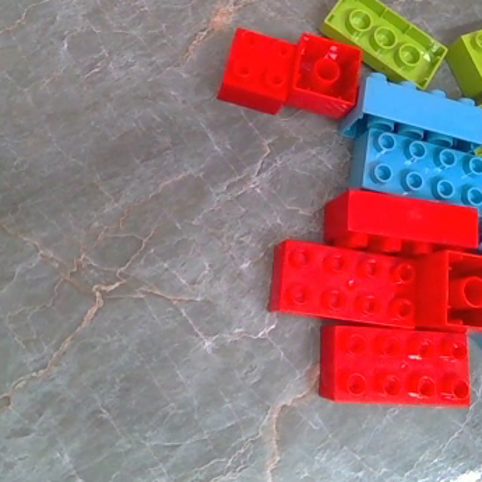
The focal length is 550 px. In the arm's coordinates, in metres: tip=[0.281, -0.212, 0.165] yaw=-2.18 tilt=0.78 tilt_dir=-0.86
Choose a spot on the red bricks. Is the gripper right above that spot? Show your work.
Red bricks: pixel (389, 285)
Spot straight below the gripper: (167, 365)
Offset right in the image ≈ 0.097 m
Offset up in the image ≈ 0.034 m
Image right, in the arm's axes = (cos(yaw), sin(yaw)) = (cos(-2.18), sin(-2.18)) = (-0.572, -0.820)
Image up, in the arm's axes = (-sin(yaw), cos(yaw)) = (0.820, -0.572)
Move = offset right × image right + offset up × image up = 0.097 × (-0.572, -0.820) + 0.034 × (0.820, -0.572) = (-0.028, -0.099) m
Goal = tip + move = (0.281, -0.212) + (-0.028, -0.099) = (0.253, -0.311) m
Length of the move = √((-0.028)² + (-0.099)²) = 0.103 m
Lined up (within 0.02 m)? 0.103 ≥ 0.02, so no
